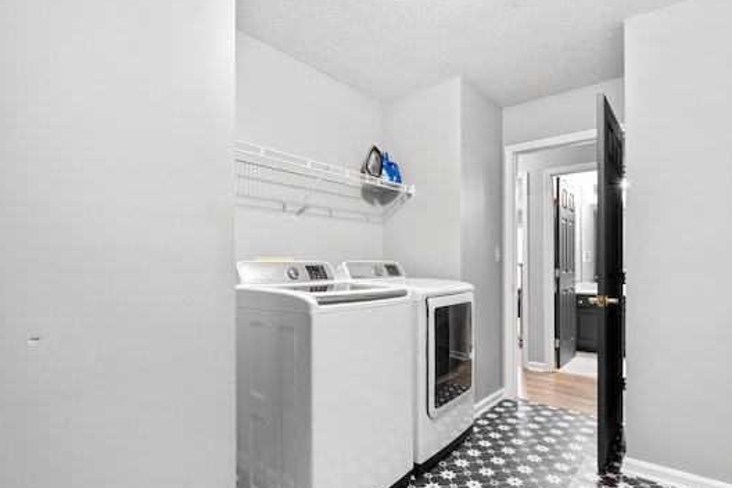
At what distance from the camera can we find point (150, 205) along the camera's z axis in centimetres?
115

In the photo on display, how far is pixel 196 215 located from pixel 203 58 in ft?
1.64

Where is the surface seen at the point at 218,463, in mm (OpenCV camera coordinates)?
(-485, 732, 1271)

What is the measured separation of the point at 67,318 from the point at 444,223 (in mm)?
2222

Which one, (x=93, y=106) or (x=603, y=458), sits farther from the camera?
(x=603, y=458)

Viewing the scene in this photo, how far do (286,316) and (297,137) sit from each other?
143cm

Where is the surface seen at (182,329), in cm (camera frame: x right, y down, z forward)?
(-56, 26, 119)

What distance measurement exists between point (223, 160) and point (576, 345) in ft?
15.3

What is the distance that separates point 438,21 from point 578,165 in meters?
2.41

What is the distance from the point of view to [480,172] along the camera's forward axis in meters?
2.92

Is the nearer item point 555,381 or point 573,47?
point 573,47

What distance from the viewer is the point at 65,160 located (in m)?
1.02

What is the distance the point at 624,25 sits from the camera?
2.05m

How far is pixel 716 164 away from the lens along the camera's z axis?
1.73m

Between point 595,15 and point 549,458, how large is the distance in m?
2.48

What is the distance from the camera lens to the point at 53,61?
39.5 inches

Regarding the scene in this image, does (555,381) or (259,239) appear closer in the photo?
(259,239)

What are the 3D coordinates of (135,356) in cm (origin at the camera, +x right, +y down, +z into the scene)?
(-64, 32, 110)

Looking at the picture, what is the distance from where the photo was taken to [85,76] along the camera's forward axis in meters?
1.05

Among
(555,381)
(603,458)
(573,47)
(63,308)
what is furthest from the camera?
(555,381)

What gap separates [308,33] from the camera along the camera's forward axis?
7.52 ft

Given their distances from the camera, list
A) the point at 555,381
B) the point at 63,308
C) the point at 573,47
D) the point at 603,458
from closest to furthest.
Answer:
the point at 63,308, the point at 603,458, the point at 573,47, the point at 555,381

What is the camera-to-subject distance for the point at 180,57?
4.01ft
